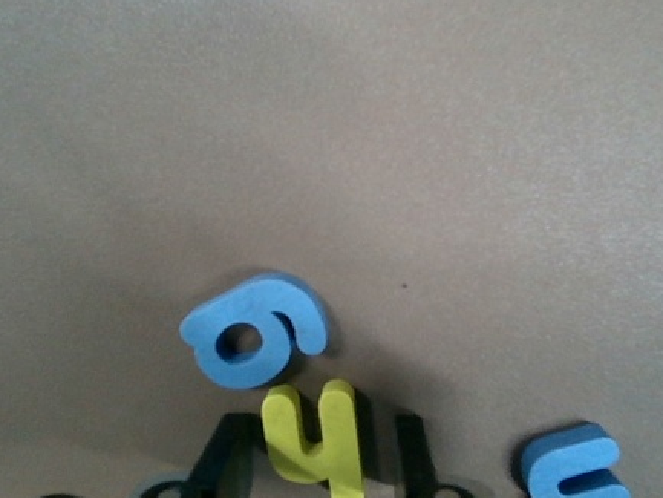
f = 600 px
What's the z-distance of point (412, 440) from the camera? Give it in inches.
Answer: 5.7 in
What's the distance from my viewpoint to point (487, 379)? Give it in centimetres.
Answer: 15.0 cm
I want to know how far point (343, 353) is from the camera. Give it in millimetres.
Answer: 151 mm
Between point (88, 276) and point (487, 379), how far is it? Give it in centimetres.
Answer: 10.4 cm
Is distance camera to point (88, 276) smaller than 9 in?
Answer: yes
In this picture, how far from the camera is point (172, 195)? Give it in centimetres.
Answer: 14.6 cm
